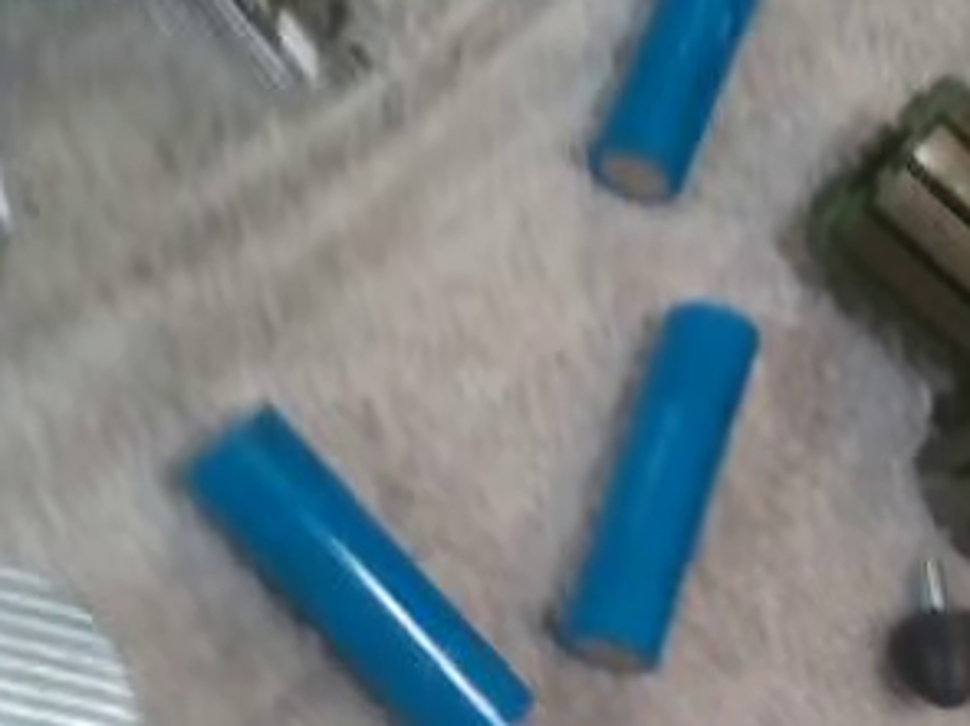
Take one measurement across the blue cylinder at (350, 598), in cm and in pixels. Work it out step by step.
Real size ≈ 1.8 cm
Endpoints: (319, 627), (403, 549)
Apparent size = √((403 − 319)² + (627 − 549)²) = 115 px
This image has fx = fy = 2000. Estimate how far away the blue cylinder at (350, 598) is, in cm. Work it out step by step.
Depth = focal length × real size ÷ apparent size = 2000 × 1.8 ÷ 115 = 31.3 cm
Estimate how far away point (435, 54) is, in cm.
34.8
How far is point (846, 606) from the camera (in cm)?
36.1
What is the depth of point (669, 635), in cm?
34.4
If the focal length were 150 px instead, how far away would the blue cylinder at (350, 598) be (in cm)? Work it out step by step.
Depth = focal length × real size ÷ apparent size = 150 × 1.8 ÷ 115 = 2.3 cm
